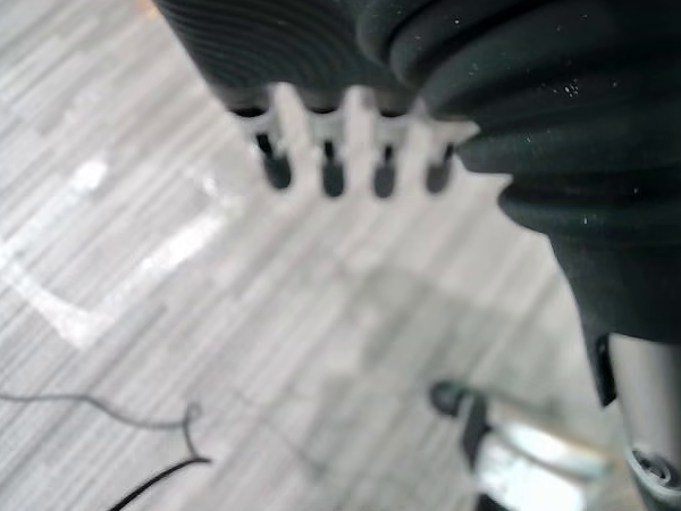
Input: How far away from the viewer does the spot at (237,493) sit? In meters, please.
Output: about 0.503 m
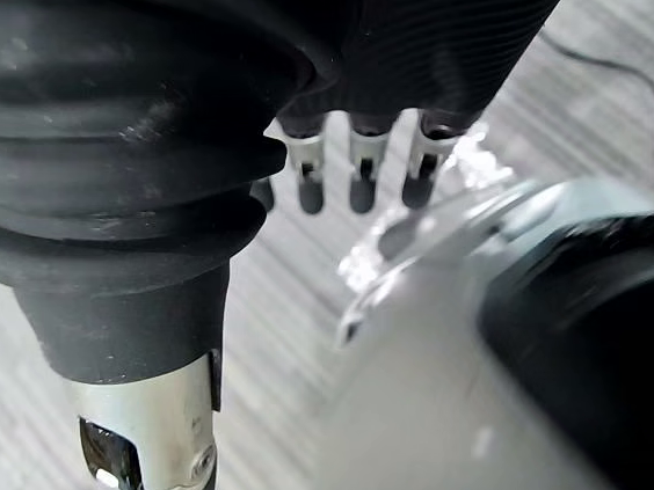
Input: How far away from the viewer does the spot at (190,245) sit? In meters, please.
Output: about 0.061 m
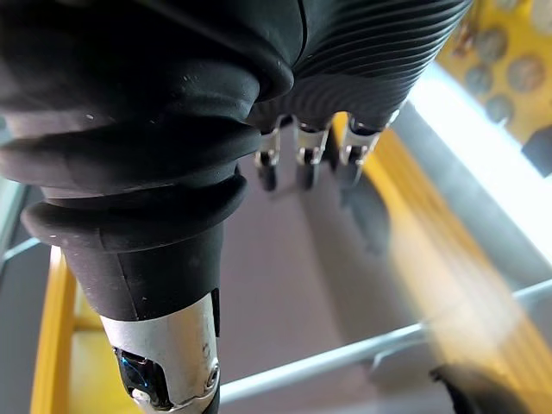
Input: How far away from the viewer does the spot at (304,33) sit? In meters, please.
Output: about 0.063 m
